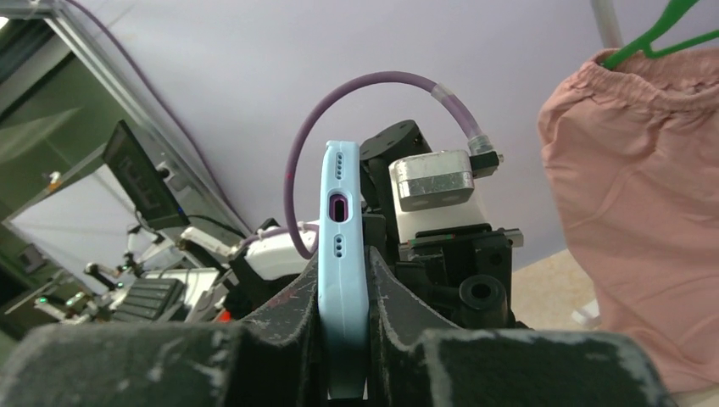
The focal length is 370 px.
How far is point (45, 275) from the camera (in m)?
2.975
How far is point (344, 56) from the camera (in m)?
0.660
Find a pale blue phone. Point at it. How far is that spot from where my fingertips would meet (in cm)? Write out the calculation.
Where the fingertips would meet: at (349, 256), depth ≈ 14.9 cm
Pale blue phone: at (342, 300), depth ≈ 9.0 cm
Forward = object depth − fingertip depth = 9.0 − 14.9 = -5.9 cm
Right of the fingertips ≈ 0.0 cm
Down from the fingertips ≈ 0.3 cm
Total distance = √(forward² + right² + down²) = √((-5.9)² + 0.0² + 0.3²) = 5.9 cm
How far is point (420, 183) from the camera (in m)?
0.204
